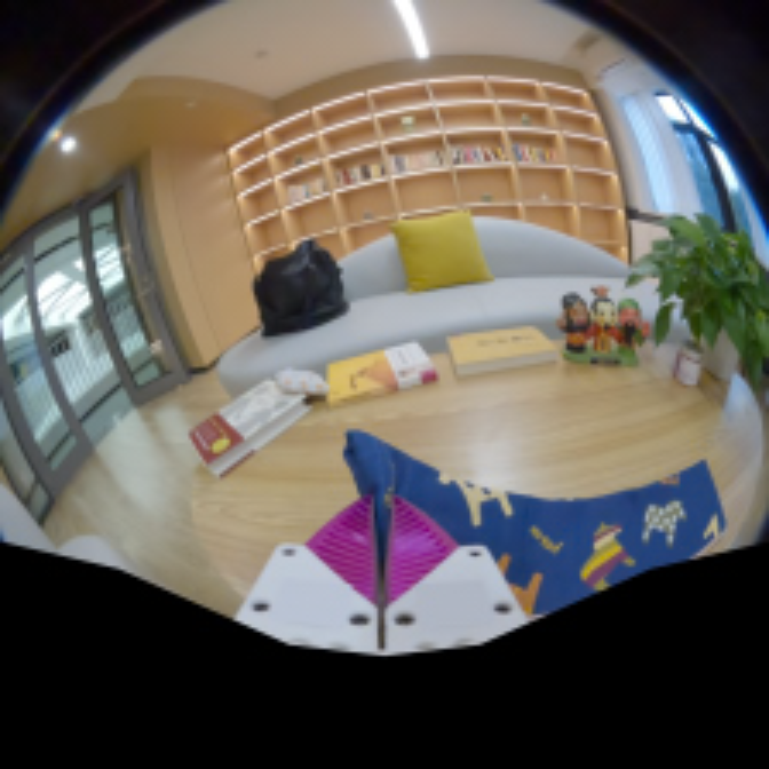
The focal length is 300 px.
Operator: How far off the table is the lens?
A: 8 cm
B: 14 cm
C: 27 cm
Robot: C
